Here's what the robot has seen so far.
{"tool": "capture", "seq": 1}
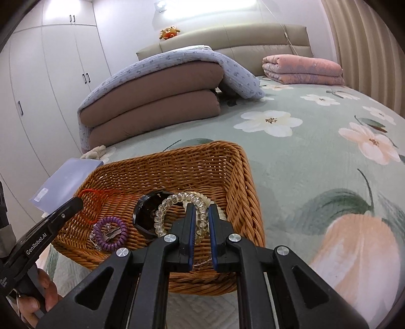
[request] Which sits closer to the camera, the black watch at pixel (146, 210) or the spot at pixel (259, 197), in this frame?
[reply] the black watch at pixel (146, 210)
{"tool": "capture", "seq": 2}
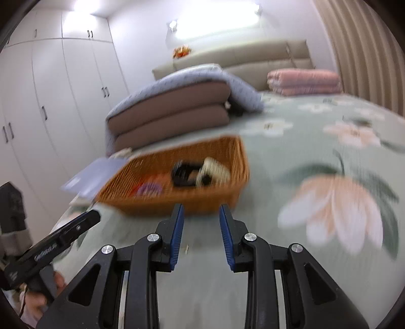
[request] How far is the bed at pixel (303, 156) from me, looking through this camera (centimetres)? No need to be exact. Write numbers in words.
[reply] twenty-eight centimetres
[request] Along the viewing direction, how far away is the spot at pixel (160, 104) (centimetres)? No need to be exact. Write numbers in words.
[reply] sixty-four centimetres
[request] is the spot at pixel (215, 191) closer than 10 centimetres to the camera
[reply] no
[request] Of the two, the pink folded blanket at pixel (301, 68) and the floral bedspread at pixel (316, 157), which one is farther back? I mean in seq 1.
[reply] the pink folded blanket
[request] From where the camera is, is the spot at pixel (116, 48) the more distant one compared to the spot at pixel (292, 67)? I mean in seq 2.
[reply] yes
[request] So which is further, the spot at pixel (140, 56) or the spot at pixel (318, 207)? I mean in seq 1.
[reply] the spot at pixel (140, 56)
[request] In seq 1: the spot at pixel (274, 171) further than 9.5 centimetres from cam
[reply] yes
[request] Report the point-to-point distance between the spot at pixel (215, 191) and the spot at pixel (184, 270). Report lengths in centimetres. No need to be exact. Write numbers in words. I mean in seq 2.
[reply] eleven centimetres
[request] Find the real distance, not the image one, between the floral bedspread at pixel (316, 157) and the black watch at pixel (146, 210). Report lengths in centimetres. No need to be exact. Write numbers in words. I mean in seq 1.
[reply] twenty-nine centimetres
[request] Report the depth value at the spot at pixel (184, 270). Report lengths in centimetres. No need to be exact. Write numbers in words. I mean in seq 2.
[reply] sixteen centimetres
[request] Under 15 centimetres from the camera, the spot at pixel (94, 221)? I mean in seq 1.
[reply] no
